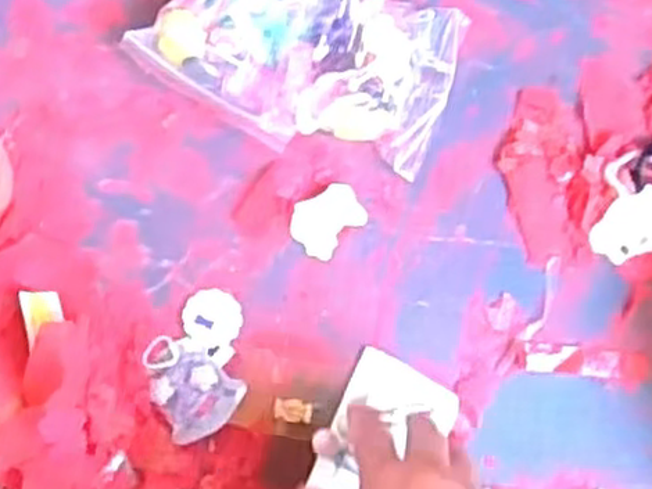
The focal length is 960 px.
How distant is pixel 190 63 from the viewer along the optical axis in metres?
0.56

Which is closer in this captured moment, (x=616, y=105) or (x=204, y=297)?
(x=204, y=297)

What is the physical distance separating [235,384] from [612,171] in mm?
282

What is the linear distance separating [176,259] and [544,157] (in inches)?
9.59

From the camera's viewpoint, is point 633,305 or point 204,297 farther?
point 633,305

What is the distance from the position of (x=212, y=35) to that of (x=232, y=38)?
0.038ft

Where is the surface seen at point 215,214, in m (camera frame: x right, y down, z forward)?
(-0.068, -0.019, 0.590)

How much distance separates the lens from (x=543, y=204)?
0.63 meters

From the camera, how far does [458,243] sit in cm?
62.5

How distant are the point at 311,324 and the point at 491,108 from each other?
0.18 metres

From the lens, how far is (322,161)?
0.60 meters

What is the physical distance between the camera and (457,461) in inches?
19.47

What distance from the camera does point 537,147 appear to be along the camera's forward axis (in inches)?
24.81

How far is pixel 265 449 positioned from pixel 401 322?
0.379ft

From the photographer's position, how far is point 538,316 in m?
0.63

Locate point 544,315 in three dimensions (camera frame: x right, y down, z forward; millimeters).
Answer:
(138, 45, 630)

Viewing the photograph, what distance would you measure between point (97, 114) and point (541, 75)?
0.29 metres

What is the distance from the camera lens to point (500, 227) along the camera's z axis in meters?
0.63

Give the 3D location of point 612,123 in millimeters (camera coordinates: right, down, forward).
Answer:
(186, -79, 647)

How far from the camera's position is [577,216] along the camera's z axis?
0.63 metres
